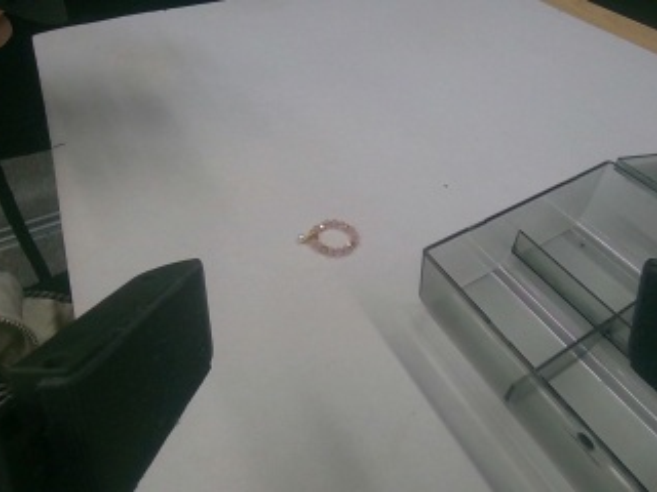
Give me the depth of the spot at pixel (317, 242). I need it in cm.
Around 25.5 cm.

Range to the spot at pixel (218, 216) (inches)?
The spot at pixel (218, 216) sits about 10.8 in away.

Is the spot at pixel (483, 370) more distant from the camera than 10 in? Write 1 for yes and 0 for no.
0

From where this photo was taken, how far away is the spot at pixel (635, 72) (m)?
0.367 m or so.

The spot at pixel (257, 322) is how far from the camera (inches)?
The camera is 8.7 in from the spot at pixel (257, 322).

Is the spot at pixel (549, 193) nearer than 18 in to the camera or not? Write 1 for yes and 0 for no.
1

